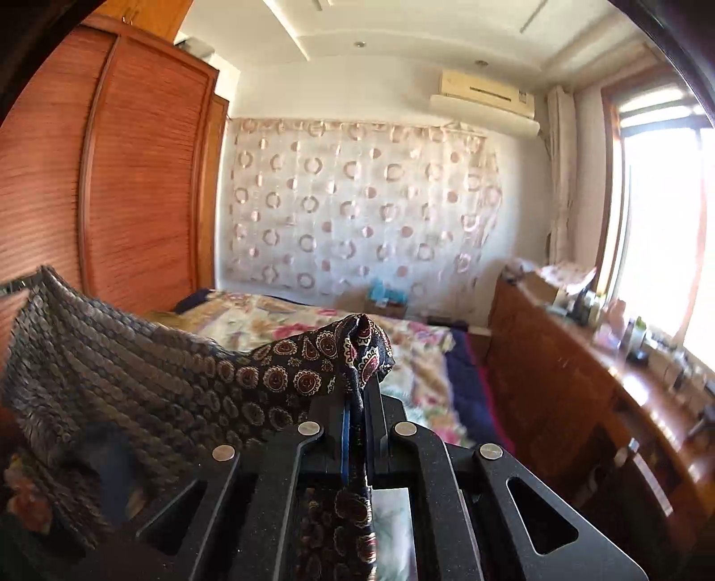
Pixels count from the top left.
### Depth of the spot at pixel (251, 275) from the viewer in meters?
2.30

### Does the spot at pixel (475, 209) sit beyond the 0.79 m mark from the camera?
Yes

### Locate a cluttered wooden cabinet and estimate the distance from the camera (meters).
(581, 380), 0.92 m

